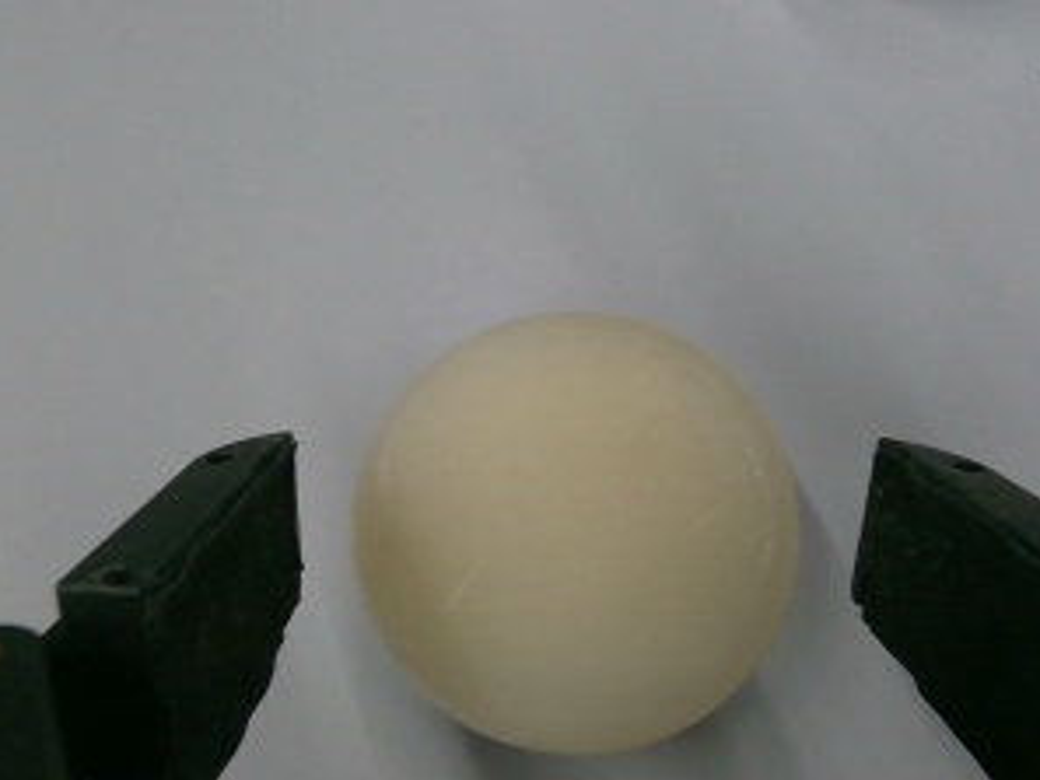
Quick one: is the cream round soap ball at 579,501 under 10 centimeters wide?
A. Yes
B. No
A. Yes
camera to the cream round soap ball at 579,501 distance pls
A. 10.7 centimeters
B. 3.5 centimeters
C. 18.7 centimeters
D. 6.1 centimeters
A. 10.7 centimeters
